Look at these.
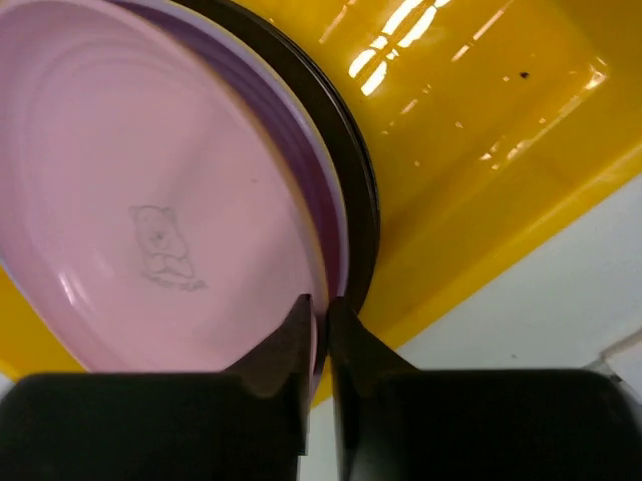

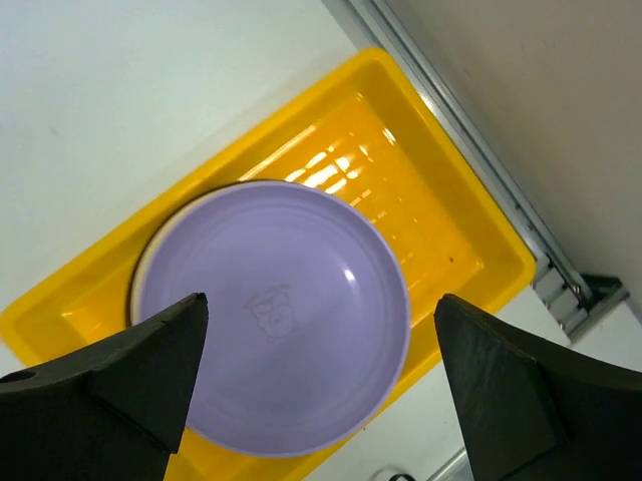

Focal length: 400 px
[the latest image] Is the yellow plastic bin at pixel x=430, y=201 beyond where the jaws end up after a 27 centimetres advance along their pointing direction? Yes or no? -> No
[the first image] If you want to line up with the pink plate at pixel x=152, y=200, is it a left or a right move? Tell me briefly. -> Hmm, left.
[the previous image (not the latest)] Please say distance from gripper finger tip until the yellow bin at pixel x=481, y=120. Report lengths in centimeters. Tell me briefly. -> 12 centimetres from the fingertips.
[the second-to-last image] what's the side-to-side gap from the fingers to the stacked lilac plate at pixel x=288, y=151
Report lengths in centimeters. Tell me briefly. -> About 1 centimetre left, I think.
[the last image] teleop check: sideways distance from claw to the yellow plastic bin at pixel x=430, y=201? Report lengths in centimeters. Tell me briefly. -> It comes to 10 centimetres right.
